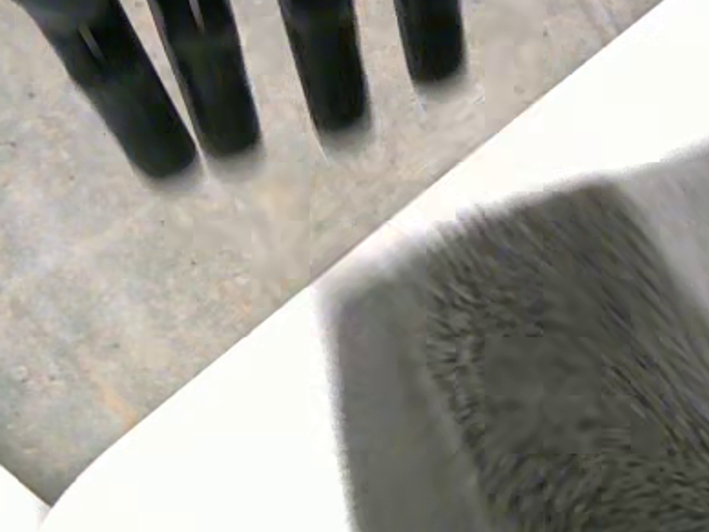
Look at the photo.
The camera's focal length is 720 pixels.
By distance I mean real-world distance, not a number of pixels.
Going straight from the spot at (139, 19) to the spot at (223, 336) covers 0.230 meters.
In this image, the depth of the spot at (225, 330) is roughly 0.559 meters.
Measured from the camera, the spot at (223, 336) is 0.560 meters away.
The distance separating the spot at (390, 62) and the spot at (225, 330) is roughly 0.237 meters.
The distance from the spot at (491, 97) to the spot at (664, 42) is 0.133 meters.
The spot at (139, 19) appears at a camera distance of 0.511 meters.
